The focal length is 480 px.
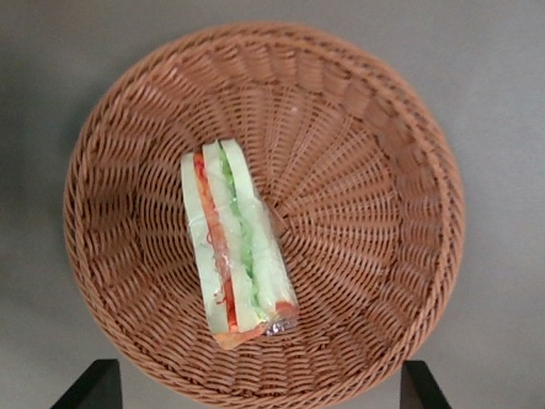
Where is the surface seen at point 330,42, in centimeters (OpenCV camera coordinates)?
(3.8, -10.7, 31.5)

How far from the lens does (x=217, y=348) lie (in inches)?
16.03

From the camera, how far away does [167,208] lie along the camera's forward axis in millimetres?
396

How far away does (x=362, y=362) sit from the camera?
36.6cm

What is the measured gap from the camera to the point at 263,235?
0.318m

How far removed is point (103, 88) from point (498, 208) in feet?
1.099

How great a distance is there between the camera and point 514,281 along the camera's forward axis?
0.387m

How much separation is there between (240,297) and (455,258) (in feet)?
0.511

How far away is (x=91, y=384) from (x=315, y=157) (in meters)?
0.266

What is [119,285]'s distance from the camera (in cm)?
38.9

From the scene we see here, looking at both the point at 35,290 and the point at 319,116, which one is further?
the point at 35,290

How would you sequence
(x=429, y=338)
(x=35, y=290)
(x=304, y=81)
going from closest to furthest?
(x=304, y=81) < (x=429, y=338) < (x=35, y=290)

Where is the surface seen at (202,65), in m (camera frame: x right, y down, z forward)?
(-0.049, -0.098, 0.342)

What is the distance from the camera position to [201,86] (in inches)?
14.34

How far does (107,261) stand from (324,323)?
0.601 ft

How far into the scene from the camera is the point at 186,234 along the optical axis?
1.295 feet

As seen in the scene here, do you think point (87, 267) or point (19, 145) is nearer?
point (87, 267)
